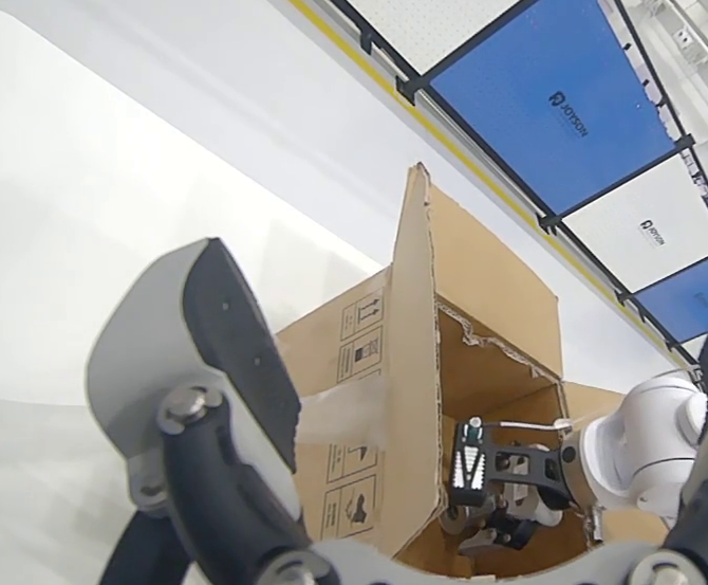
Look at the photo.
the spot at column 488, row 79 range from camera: 247.6 centimetres
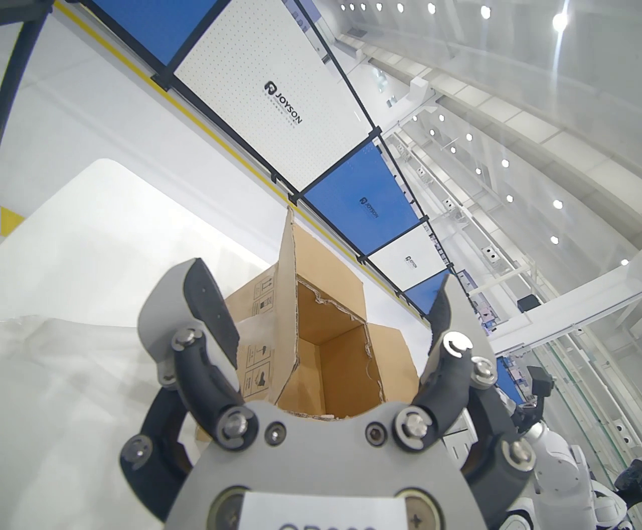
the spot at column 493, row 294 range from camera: 557.4 centimetres
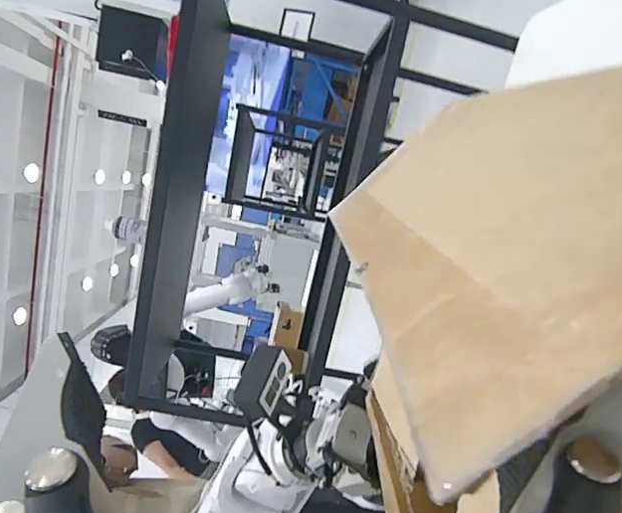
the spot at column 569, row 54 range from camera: 50.3 centimetres
